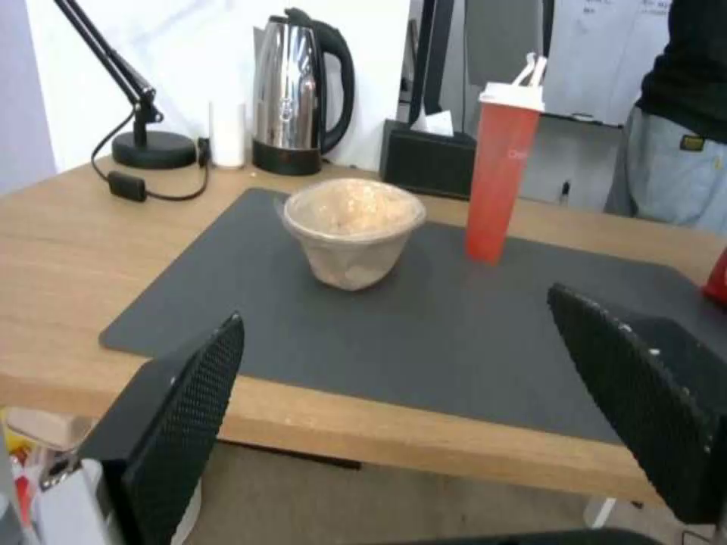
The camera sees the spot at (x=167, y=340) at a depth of 32.8 centimeters.
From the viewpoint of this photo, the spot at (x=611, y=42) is 250.7 centimeters away.
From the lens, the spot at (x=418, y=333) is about 39.2 centimeters away.
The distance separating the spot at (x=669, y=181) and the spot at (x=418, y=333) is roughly 110.9 centimeters.
